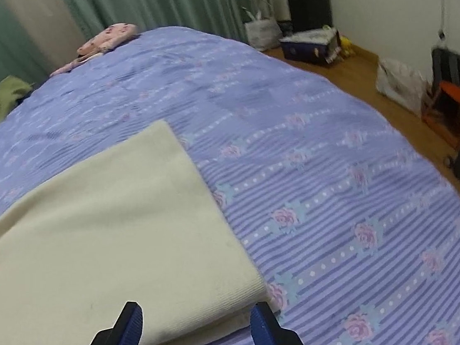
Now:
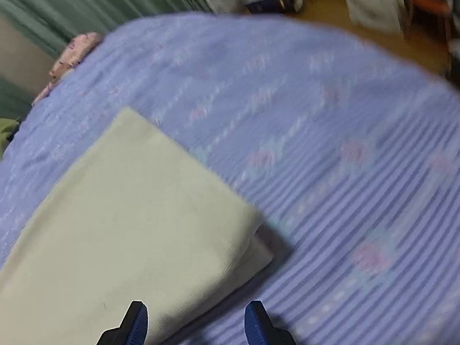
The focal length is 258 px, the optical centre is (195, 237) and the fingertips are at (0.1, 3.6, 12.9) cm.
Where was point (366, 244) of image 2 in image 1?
[357, 315]
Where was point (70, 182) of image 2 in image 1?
[82, 172]
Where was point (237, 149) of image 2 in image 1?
[263, 199]
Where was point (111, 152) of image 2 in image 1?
[135, 159]
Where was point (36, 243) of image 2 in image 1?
[32, 223]
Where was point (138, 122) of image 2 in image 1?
[168, 138]
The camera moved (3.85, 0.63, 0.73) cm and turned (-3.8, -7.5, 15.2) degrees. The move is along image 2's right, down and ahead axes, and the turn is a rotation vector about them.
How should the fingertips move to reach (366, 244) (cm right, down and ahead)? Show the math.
In image 1: (357, 315)
Lens distortion: too large to triangulate
Estimated depth ≈ 11.4 cm
Right of the camera ≈ 9.0 cm
Down from the camera ≈ 0.4 cm
Offset = (right, down, depth) - fingertips = (9.0, 0.4, 11.4) - (0.1, 3.6, 12.9) = (8.9, -3.2, -1.5) cm
Would closing now pinch that exact spot? no
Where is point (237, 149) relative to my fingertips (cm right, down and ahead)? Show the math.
In image 1: (263, 199)
Lens distortion: small
Without the rotation = (263, 199) rotated by (3.8, 7.5, -15.2) degrees = (286, 157)
Disparity in x = 286 - 237 = 49 px
Pixels from centre = 286 - 195 = 91 px
Depth = (focal length * move right - pixels from centre * move ahead) / disparity = (258 * 3.85 - 91 * 0.73) / 49 = (993.3 - 66.43) / 49 = 926.87 / 49 = 18.9 cm
Right of the camera ≈ 3.2 cm
Down from the camera ≈ -6.8 cm
Offset = (right, down, depth) - fingertips = (3.2, -6.8, 18.9) - (0.1, 3.6, 12.9) = (3.1, -10.4, 6.0) cm
Would closing now pinch that exact spot? no
